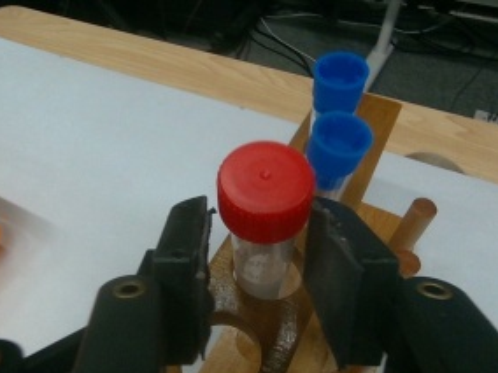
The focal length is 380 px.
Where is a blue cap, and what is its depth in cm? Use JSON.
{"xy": [341, 69], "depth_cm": 11.9}
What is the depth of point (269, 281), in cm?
8.7
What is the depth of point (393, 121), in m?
0.165
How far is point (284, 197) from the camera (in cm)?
6.8
